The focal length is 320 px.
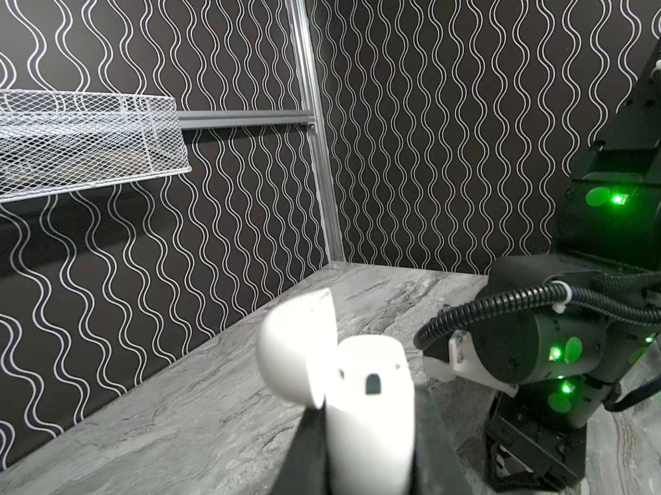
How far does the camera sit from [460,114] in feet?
2.14

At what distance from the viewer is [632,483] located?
0.890ft

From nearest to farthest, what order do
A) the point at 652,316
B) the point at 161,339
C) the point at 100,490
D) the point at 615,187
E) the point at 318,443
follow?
the point at 318,443 < the point at 652,316 < the point at 615,187 < the point at 100,490 < the point at 161,339

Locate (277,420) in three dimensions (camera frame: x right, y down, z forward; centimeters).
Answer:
(-6.3, 20.7, 44.8)

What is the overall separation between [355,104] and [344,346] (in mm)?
827

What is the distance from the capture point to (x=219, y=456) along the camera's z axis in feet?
1.37

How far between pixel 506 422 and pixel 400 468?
0.730 feet

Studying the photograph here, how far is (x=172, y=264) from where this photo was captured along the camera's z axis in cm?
66.4

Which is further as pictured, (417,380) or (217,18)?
(217,18)

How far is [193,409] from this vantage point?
505mm

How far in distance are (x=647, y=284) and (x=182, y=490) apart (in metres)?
0.46

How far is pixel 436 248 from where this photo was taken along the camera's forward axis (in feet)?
2.61

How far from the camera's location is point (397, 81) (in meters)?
0.72

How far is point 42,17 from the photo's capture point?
50.3 cm

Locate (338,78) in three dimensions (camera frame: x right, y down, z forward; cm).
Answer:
(2.7, -42.0, 83.2)

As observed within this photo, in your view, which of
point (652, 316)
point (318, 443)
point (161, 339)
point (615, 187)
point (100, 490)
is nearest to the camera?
point (318, 443)

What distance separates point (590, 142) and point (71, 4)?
883 millimetres

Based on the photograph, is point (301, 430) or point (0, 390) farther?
point (0, 390)

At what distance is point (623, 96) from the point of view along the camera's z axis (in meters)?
0.47

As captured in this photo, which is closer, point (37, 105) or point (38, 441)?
point (37, 105)

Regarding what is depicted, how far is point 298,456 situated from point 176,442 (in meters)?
0.46

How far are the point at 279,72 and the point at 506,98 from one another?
55.5 cm

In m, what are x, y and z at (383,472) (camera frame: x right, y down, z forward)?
(0.011, 0.042, 0.067)
